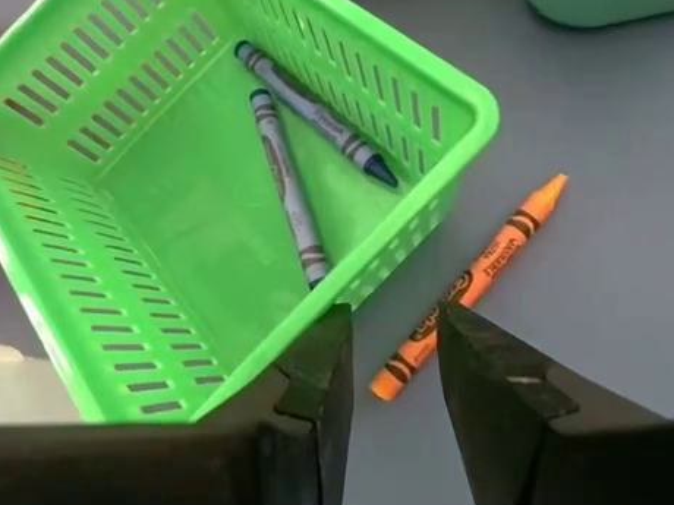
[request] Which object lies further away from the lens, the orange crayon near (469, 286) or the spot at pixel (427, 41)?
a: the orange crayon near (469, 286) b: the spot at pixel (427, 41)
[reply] b
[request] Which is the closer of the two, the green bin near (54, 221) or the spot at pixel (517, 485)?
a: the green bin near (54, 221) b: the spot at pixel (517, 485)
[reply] b
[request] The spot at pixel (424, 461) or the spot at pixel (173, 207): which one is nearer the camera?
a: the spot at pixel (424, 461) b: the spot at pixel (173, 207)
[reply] a
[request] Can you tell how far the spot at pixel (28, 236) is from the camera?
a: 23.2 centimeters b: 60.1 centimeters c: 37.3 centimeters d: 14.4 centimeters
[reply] d
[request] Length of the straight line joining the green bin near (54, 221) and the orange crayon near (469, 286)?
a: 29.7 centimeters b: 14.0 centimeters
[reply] b
